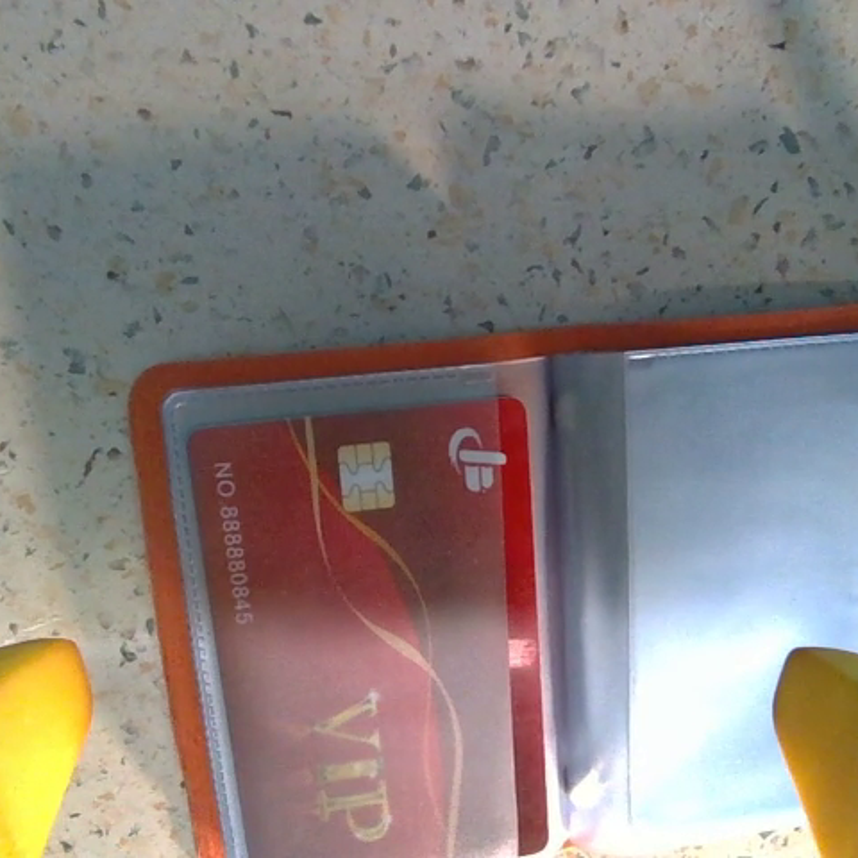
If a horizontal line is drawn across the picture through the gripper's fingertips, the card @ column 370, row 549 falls above it.
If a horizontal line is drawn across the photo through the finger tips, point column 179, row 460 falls above it.
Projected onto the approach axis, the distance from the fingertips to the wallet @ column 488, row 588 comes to 2.5 cm.
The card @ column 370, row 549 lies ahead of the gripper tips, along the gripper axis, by 2.5 cm.
